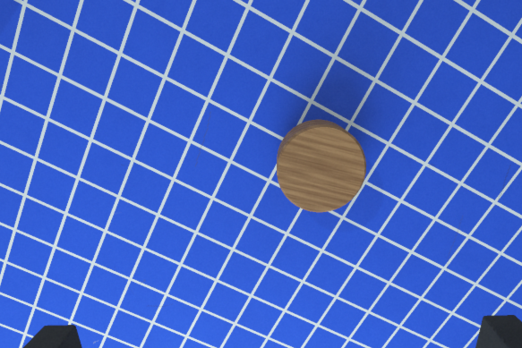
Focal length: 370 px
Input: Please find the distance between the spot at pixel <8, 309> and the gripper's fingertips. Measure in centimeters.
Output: 19.2
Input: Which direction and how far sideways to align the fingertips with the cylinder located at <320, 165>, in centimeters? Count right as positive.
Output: 1.8
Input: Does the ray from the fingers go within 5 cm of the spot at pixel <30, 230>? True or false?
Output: False.
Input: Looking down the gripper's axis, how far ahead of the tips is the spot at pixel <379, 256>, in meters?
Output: 0.100
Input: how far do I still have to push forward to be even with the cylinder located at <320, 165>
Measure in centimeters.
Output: 8.1
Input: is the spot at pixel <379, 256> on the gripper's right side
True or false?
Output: True.
